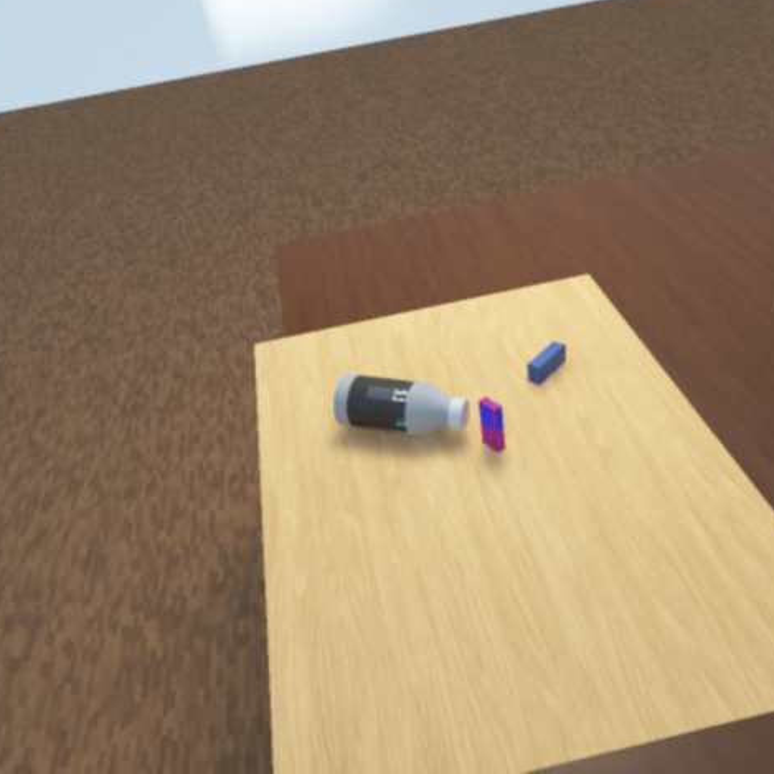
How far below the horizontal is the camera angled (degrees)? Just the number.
36
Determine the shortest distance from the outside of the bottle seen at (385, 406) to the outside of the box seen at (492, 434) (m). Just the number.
0.018
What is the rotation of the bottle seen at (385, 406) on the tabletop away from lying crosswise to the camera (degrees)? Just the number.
21
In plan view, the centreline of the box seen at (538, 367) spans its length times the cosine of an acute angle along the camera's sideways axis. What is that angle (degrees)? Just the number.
48
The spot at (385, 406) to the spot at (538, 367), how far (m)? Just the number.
0.170
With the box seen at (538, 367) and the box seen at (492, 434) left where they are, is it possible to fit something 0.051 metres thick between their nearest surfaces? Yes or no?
Yes
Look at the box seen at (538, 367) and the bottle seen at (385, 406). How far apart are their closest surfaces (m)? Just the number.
0.089
